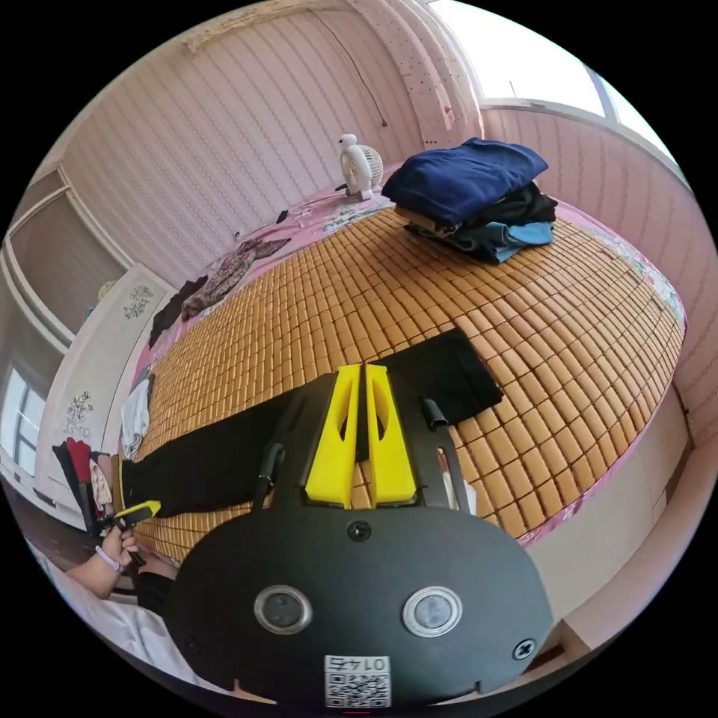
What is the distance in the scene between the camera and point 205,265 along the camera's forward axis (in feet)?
4.205

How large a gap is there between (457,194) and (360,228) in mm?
358

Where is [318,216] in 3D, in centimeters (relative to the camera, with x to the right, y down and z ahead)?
(-17.9, -62.4, 74.5)

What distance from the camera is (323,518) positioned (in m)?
0.045

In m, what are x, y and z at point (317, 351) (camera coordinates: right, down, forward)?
(-0.068, -0.020, 0.317)

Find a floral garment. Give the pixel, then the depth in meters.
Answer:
[232, 273], 0.705 meters

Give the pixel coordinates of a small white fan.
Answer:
(360,164)

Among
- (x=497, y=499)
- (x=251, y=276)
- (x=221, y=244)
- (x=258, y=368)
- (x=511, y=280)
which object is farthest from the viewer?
(x=221, y=244)

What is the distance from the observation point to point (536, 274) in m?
0.236

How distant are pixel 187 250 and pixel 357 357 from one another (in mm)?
1810

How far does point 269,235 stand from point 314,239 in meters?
0.472

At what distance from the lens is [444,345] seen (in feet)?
0.779

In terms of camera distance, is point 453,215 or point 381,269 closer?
point 453,215

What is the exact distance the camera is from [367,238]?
467mm

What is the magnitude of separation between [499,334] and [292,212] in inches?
51.72

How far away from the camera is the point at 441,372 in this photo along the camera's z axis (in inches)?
8.74

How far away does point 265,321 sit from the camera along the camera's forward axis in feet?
1.422

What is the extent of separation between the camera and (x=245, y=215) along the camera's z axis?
115.4 centimetres

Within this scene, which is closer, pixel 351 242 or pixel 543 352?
pixel 543 352
